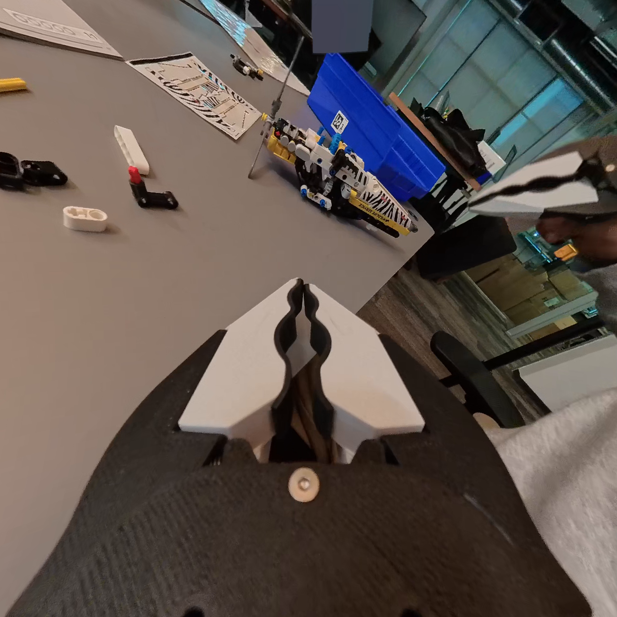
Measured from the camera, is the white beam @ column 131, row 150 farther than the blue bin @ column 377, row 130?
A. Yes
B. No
B
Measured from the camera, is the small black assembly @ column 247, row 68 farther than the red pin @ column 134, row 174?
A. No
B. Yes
B
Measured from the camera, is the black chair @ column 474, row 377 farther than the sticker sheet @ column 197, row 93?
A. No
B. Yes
B
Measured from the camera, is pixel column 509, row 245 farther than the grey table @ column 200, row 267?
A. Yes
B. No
A
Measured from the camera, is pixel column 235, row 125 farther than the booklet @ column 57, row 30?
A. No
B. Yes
B
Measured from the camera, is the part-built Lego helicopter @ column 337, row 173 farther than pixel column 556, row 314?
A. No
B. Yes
A
